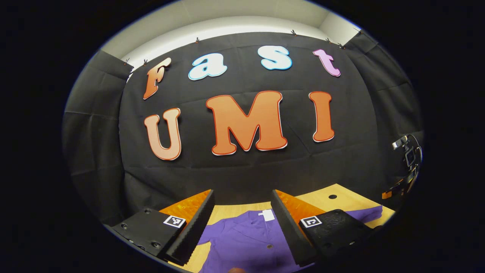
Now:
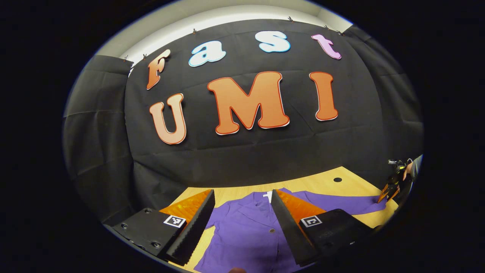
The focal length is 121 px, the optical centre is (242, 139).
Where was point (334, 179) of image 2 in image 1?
[329, 197]
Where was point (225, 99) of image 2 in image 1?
[224, 119]
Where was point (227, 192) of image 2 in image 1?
[221, 210]
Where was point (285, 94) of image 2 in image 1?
[284, 116]
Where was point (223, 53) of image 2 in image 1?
[224, 67]
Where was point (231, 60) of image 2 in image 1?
[232, 76]
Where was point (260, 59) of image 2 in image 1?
[261, 76]
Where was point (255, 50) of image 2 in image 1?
[257, 66]
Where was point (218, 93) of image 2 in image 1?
[216, 112]
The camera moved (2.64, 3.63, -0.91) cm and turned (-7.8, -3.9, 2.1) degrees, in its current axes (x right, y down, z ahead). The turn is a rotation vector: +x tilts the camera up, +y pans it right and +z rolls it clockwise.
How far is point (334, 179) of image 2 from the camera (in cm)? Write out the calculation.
In image 1: (329, 197)
Lens distortion: too large to triangulate
Estimated depth ≈ 56.5 cm
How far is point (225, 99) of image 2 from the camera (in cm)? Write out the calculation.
In image 1: (224, 119)
Lens distortion: too large to triangulate
Estimated depth ≈ 57.6 cm
